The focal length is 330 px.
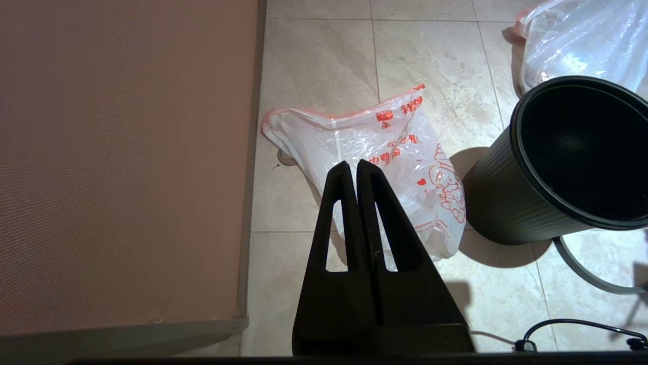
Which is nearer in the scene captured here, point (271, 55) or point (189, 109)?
point (189, 109)

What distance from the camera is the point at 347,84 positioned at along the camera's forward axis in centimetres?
87.1

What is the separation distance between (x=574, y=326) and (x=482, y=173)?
36.7cm

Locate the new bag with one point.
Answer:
(385, 168)

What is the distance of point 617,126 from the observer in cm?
55.8

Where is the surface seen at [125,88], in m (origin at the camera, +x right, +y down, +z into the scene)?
(-0.162, -0.077, 0.268)

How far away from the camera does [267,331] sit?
62.8cm

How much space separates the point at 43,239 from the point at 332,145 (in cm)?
60.1

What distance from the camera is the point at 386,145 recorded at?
2.431ft

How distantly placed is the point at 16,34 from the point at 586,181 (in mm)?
799

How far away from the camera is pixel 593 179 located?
607mm

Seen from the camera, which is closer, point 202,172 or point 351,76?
point 202,172

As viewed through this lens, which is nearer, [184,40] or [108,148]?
[108,148]

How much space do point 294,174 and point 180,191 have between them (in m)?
0.390

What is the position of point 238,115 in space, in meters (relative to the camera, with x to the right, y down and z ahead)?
(-0.163, -0.130, 0.629)

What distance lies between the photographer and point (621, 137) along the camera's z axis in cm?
55.6

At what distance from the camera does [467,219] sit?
728 millimetres

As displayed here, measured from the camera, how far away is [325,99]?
0.847 m
